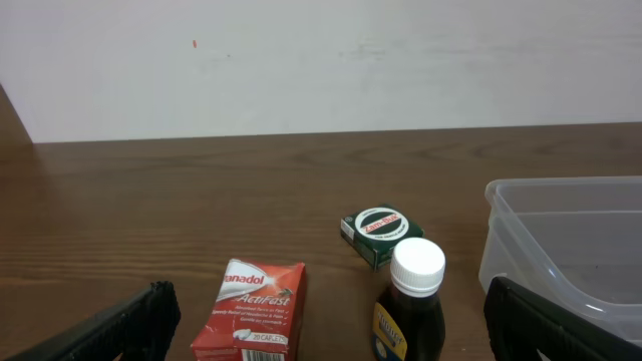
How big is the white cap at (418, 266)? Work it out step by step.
Physical size ≈ 3.4 cm
Opposite edges: (418, 238), (418, 297)
Apparent size = 297 - 238 = 59 px
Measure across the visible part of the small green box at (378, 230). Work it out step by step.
Physical size ≈ 6.2 cm
Opposite edges: (355, 248), (400, 213)
Apparent size = sqrt((400 - 355)^2 + (248 - 213)^2) = 57 px
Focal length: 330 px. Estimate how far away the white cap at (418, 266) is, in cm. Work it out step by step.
Distance from the camera = focal length * physical size / apparent size = 330 * 3.4 / 59 = 19.0 cm
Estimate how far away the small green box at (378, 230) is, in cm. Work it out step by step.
Distance from the camera = focal length * physical size / apparent size = 330 * 6.2 / 57 = 35.9 cm
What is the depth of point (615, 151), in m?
0.52
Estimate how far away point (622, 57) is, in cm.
54.3
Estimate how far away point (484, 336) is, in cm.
26.1
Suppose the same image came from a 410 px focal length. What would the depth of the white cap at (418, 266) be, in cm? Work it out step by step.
Distance from the camera = focal length * physical size / apparent size = 410 * 3.4 / 59 = 23.6 cm
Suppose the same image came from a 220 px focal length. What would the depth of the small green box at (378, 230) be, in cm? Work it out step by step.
Distance from the camera = focal length * physical size / apparent size = 220 * 6.2 / 57 = 23.9 cm
